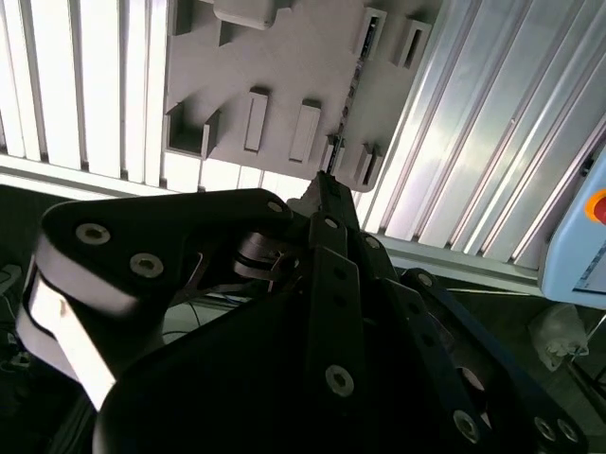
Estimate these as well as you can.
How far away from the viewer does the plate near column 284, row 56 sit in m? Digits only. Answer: 0.315
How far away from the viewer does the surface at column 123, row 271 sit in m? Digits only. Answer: 0.072
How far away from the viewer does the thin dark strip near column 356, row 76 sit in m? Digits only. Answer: 0.317
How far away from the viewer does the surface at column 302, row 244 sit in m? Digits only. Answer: 0.116
